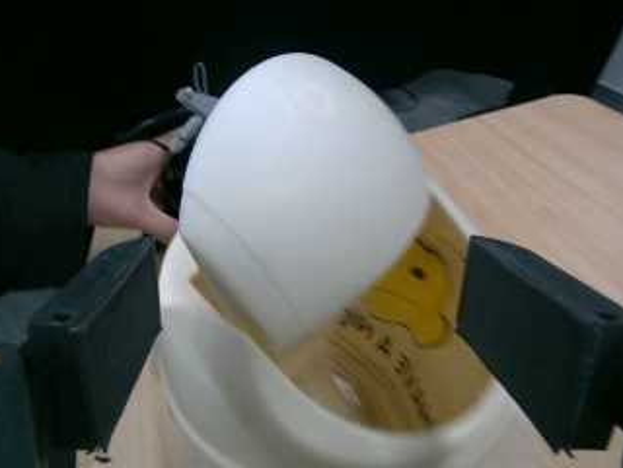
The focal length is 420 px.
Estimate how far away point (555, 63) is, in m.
1.224
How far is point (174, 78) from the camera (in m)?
1.196
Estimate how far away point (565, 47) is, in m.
1.189
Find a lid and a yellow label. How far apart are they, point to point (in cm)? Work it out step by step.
Lid: at (300, 184), depth ≈ 10.9 cm
Yellow label: at (413, 293), depth ≈ 20.8 cm
Gap in the image plane ≈ 7.5 cm
Depth gap = 20.8 − 10.9 = 9.9 cm
Distance = √(gap in the image plane² + depth gap²) = √(7.5² + 9.9²) = 12.4 cm
